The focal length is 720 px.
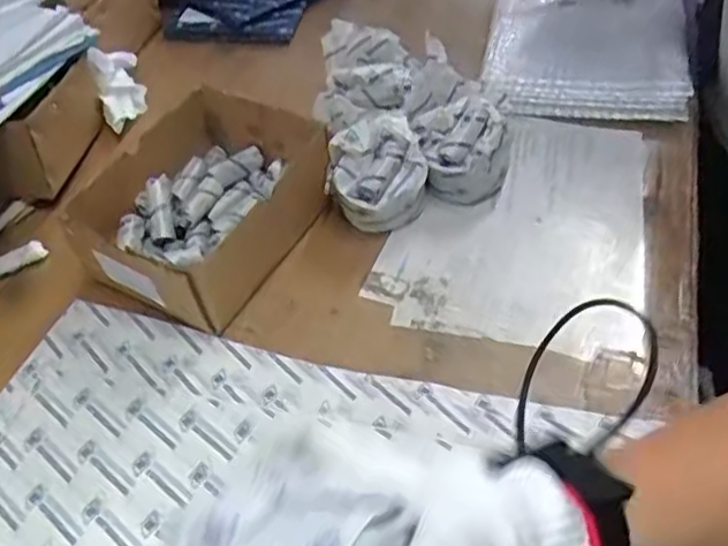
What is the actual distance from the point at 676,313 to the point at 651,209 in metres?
0.137

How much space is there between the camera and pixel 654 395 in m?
0.560

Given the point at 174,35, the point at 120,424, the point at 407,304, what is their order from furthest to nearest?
the point at 174,35
the point at 407,304
the point at 120,424

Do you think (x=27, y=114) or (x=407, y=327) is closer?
(x=407, y=327)

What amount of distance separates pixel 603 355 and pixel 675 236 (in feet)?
0.537

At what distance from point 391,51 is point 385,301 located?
0.297 meters

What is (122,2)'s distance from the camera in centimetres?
90.3

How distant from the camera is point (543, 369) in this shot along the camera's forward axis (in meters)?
0.571

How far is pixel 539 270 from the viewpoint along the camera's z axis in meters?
0.656

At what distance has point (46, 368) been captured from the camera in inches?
23.66

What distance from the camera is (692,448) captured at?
341 millimetres

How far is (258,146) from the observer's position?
729 mm

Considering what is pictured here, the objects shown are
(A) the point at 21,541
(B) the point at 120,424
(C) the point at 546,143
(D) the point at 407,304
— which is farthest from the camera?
(C) the point at 546,143

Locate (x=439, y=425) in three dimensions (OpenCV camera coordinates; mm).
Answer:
(57, 116, 545)

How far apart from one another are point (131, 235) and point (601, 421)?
1.435ft

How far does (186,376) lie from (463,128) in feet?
1.112

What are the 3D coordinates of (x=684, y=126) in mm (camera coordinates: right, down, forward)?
(342, -157, 766)

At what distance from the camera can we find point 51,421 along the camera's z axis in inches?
22.26

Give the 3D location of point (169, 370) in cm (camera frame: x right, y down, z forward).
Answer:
(-16.0, 8.0, 59.3)

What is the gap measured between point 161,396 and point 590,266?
0.393 meters

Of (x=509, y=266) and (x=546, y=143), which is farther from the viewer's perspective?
(x=546, y=143)

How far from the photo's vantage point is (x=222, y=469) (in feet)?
1.747

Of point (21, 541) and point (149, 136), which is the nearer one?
point (21, 541)
